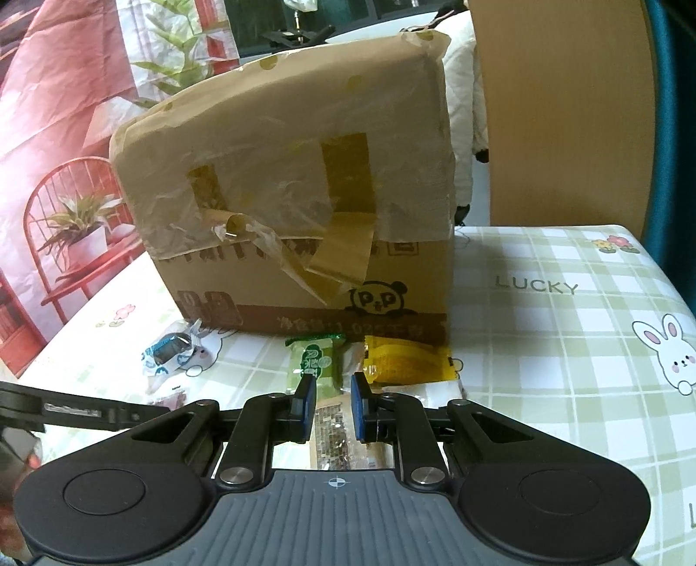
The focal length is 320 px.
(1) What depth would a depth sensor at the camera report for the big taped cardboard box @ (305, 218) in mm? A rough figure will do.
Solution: 216 mm
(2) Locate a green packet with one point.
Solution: (318, 362)
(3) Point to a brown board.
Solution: (566, 109)
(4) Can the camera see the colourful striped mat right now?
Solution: No
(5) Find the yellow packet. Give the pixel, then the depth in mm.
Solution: (409, 359), 233 mm
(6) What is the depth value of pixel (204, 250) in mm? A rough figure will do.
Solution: 268 mm
